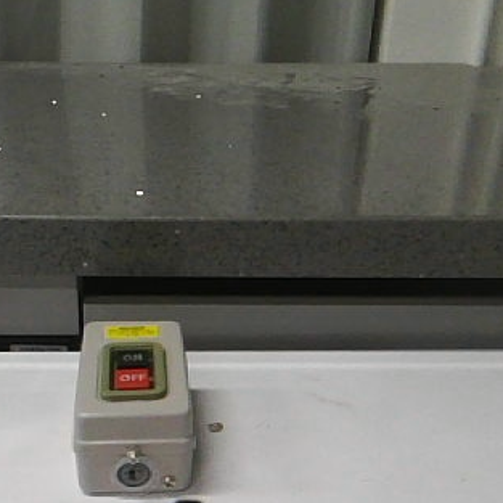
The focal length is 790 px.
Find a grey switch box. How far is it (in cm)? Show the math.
Location: (132, 415)
Opposite edges: (76, 408), (192, 408)
Span in pixels = 192 - 76 = 116 px
Real span ~ 5.6 cm
Distance = focal length * real span / span in pixels = 790 * 5.6 / 116 = 38.1 cm
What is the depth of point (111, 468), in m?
0.39
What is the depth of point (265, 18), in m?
1.07
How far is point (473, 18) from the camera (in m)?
1.03
